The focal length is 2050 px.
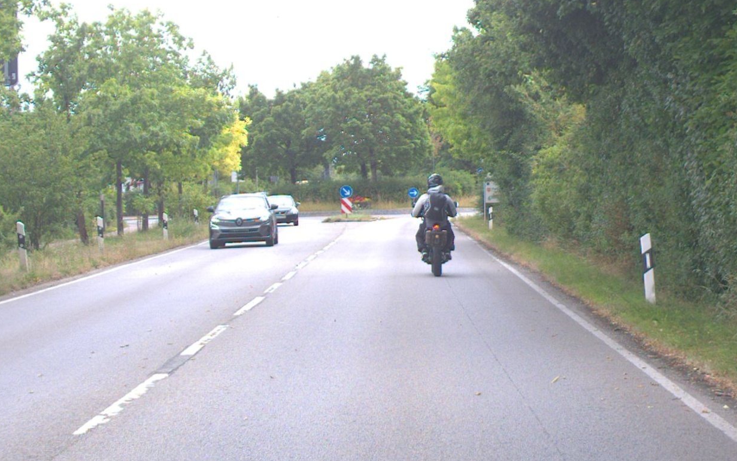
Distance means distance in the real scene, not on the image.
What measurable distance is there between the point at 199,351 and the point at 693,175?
9.34 metres

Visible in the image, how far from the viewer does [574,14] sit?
2950cm

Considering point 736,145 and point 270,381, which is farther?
point 736,145

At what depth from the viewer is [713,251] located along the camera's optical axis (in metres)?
25.8

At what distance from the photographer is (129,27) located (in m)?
66.9

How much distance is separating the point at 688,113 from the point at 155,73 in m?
44.2

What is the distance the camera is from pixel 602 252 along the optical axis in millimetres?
36174

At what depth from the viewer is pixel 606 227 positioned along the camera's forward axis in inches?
1637

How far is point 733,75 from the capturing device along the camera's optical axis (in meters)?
21.4

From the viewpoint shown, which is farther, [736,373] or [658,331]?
[658,331]

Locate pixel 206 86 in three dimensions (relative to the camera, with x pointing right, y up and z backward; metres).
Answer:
(-5.18, 4.59, -65.83)

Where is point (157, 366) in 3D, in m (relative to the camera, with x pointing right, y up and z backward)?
(-1.76, -1.13, -17.12)

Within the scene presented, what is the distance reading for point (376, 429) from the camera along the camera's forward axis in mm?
12698

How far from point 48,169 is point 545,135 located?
12012 millimetres

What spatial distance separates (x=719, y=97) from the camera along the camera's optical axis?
2209 centimetres

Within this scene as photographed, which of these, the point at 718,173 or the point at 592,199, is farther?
the point at 592,199

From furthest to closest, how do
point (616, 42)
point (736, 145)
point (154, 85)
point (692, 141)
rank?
point (154, 85)
point (616, 42)
point (692, 141)
point (736, 145)

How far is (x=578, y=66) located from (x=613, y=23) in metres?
7.81

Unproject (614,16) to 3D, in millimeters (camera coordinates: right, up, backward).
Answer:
(3567, 3080, -29650)

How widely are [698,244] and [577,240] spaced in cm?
1781

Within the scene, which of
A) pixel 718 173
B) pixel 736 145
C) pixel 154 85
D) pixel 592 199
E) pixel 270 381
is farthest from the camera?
pixel 154 85

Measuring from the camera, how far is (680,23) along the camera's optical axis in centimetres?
2348

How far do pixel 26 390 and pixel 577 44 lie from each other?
1916cm
